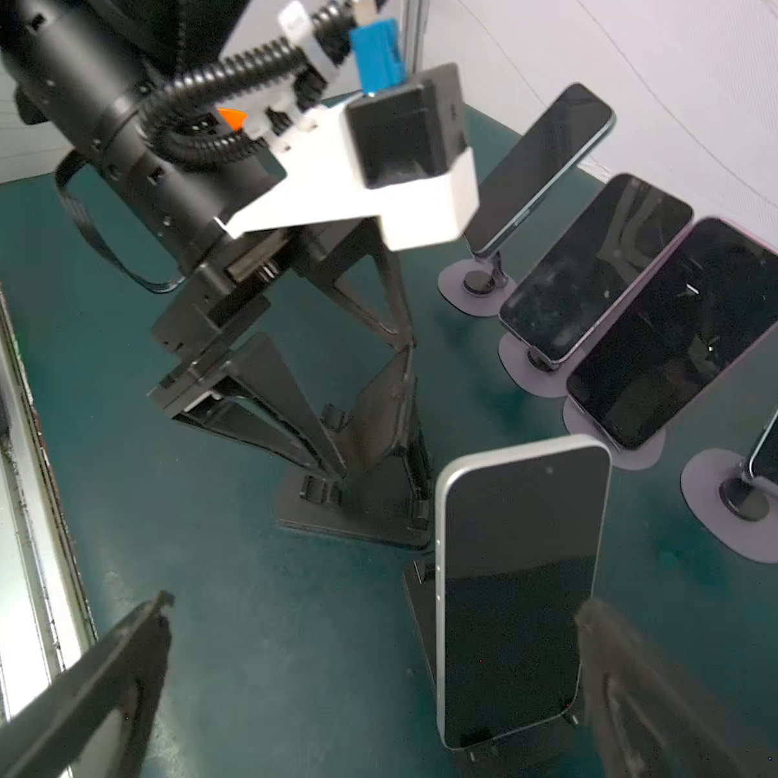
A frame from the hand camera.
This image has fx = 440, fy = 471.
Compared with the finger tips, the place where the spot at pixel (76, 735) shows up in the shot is lower.
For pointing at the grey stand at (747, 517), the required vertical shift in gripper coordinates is down.
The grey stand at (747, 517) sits 36.9 centimeters from the gripper's fingertips.
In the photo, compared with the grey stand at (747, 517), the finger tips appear lower.
